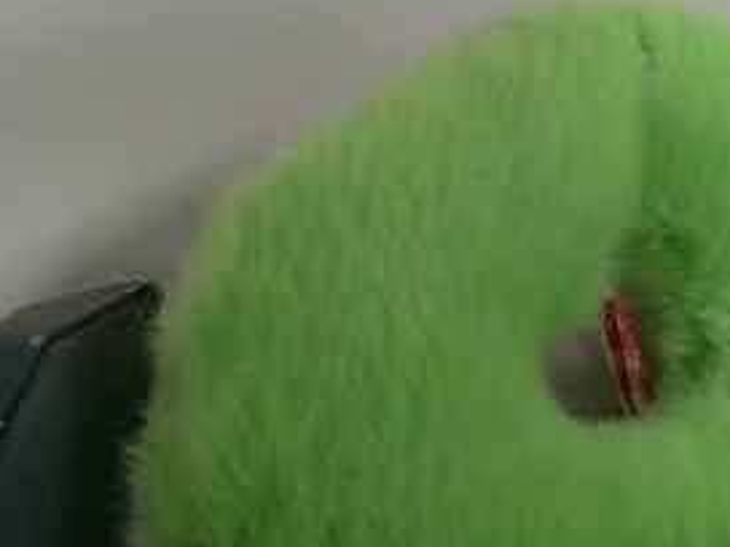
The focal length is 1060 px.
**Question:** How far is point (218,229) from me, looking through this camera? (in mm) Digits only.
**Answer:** 75

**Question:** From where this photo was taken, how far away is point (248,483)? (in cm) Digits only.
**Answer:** 7.0

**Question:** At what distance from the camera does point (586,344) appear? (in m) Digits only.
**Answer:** 0.108

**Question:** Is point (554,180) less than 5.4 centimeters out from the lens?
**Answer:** No.

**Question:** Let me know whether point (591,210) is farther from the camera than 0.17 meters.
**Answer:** No.

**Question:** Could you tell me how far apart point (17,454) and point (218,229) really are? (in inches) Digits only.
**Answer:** 0.8

